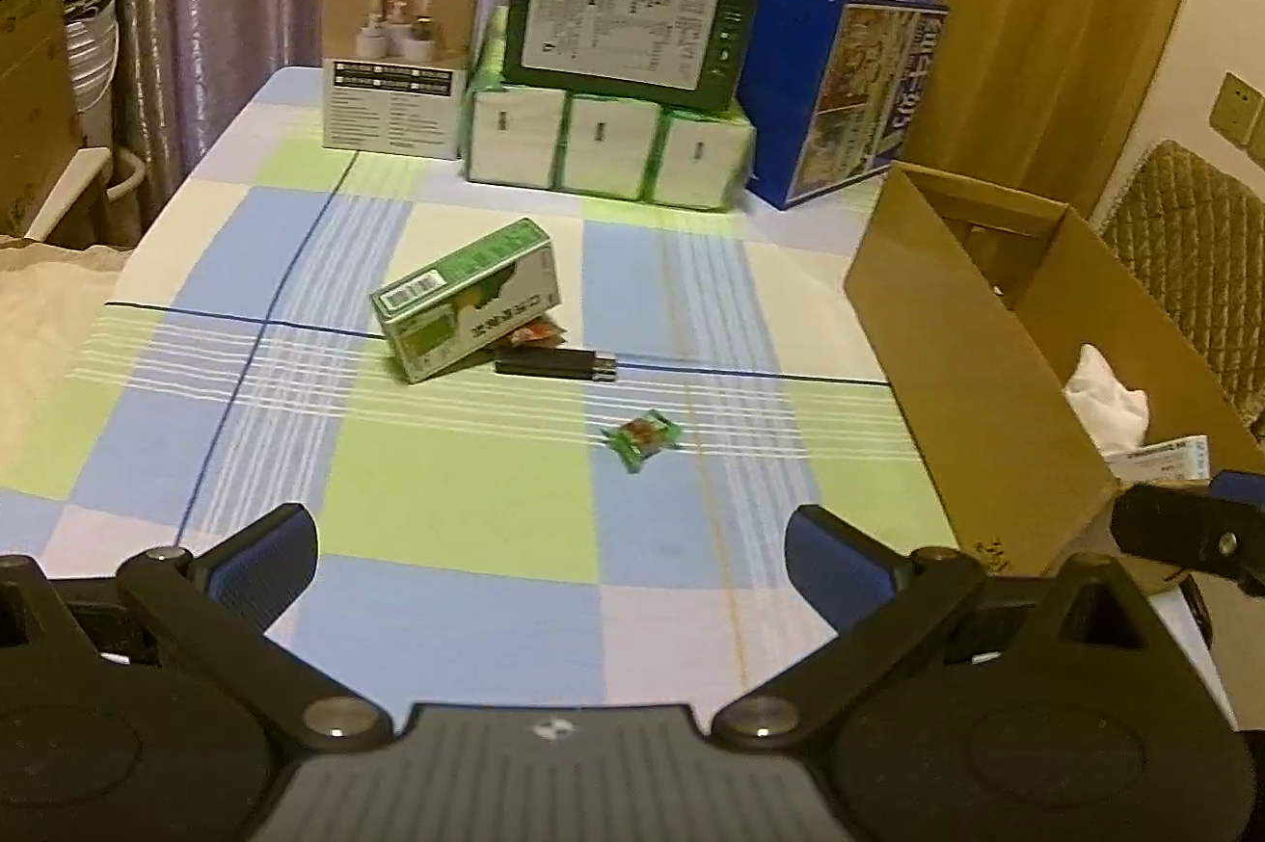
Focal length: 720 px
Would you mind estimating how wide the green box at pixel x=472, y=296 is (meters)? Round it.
0.06 meters.
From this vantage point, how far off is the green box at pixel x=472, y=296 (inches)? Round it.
17 inches.
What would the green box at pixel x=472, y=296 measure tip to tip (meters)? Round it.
0.11 meters.
